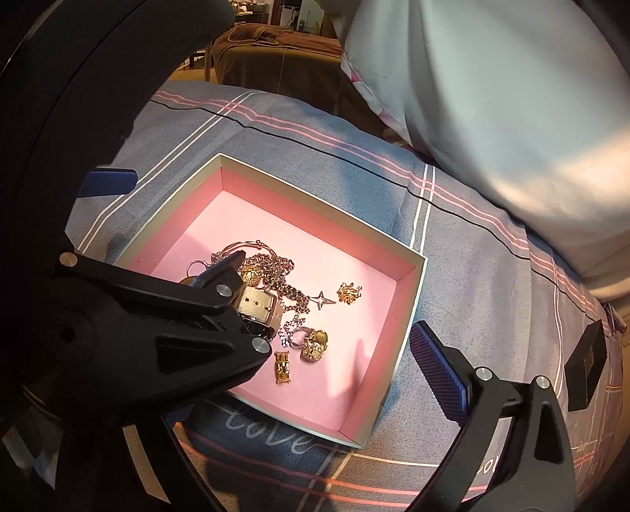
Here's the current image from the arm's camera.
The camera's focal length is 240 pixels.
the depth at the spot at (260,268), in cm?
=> The camera is 19.9 cm from the spot at (260,268).
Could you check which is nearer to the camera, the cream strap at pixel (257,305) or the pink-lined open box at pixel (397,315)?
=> The cream strap, I think.
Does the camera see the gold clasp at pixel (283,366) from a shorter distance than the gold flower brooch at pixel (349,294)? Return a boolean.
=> True
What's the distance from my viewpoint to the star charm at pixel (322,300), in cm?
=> I'd say 19.9 cm.
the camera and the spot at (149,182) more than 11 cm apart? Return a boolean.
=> True
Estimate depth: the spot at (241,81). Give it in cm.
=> Approximately 86.6 cm.
